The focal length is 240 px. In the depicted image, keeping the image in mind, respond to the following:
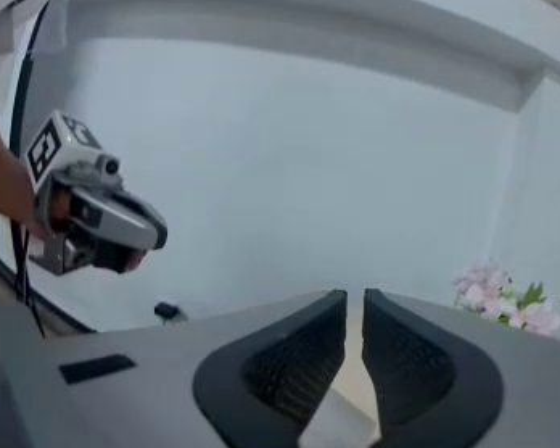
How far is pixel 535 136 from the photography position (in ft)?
1.39

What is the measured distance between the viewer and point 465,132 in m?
0.56

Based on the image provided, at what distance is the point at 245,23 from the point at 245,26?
1.1 cm

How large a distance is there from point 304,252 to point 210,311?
1.405 feet

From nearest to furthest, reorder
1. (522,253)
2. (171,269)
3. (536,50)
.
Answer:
(536,50) < (522,253) < (171,269)

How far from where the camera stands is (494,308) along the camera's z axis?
0.827 feet

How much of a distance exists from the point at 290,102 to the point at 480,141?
621 mm

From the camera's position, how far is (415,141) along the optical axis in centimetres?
60.8

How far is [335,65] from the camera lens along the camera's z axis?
1.972ft

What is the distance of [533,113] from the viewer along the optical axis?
1.370 ft

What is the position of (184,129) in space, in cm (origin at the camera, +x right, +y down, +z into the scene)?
(-31.5, -28.1, 75.4)

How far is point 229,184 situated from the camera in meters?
0.77

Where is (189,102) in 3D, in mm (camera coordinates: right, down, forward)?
(-305, -363, 727)

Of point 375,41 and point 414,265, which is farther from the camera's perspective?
point 414,265

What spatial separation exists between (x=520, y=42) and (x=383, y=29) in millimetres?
416

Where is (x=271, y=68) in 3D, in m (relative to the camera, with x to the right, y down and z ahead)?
(-0.051, -0.451, 0.646)

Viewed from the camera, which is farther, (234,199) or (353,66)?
(234,199)

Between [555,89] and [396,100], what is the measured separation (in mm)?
547

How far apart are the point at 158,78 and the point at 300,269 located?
30.61 inches

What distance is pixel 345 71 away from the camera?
0.60 metres

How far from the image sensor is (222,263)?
0.85 metres

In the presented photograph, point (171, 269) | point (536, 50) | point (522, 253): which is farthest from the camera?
point (171, 269)

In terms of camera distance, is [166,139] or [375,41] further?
[166,139]
